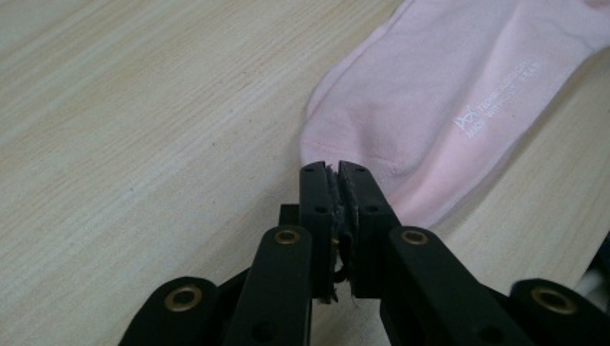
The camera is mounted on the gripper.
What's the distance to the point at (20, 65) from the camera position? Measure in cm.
Around 13.0 cm.
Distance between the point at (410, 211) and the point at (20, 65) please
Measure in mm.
About 166 mm.
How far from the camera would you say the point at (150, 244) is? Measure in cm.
Around 10.9 cm.
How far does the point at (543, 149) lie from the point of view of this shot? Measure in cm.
Estimated at 13.3 cm.
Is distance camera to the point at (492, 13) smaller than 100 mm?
No.
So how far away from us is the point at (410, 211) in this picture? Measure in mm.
102 mm, roughly.
